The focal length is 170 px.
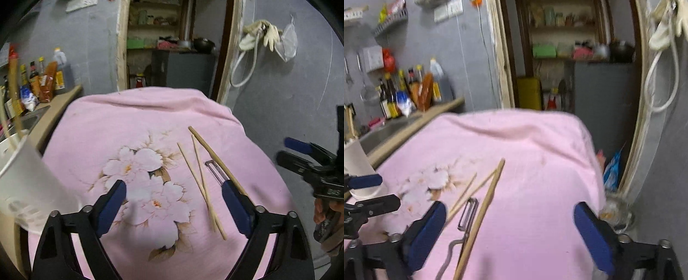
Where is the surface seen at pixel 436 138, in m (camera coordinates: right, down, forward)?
(-0.217, -0.008, 0.430)

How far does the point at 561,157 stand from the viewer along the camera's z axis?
29.0 centimetres

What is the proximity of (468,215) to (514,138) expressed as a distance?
20.7cm

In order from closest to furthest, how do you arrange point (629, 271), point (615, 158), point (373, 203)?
point (629, 271)
point (373, 203)
point (615, 158)

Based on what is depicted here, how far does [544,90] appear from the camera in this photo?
196.3cm

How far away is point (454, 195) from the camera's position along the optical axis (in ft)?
0.809

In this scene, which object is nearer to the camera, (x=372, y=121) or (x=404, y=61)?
(x=372, y=121)

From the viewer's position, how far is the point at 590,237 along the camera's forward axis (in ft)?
0.243

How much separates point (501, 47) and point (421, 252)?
81.2cm

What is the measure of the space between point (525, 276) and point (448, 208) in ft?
0.499

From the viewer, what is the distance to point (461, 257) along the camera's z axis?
0.477ft

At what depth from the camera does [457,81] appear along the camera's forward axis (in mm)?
819

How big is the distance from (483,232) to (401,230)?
13.0 cm

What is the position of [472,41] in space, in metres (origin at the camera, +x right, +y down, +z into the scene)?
(-0.203, -0.483, 0.699)

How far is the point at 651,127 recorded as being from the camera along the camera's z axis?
25.72 inches

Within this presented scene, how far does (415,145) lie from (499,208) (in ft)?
1.120

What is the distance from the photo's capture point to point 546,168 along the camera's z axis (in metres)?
0.272

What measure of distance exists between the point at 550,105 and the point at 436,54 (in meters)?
1.240

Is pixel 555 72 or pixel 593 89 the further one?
pixel 555 72

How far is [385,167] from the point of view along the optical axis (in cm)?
33.9

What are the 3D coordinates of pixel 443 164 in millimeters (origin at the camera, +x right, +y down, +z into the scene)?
(-150, 48, 324)

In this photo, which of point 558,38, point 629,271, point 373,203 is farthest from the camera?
point 558,38

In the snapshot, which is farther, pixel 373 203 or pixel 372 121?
pixel 372 121
